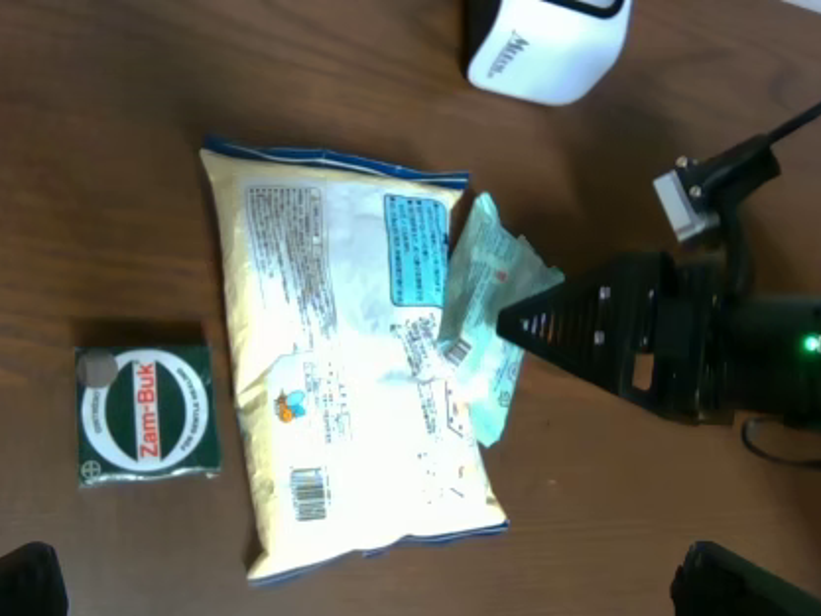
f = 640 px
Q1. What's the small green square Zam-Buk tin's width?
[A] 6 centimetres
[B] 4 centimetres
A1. [A] 6 centimetres

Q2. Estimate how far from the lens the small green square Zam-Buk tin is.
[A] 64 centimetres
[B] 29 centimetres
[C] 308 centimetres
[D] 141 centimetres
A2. [B] 29 centimetres

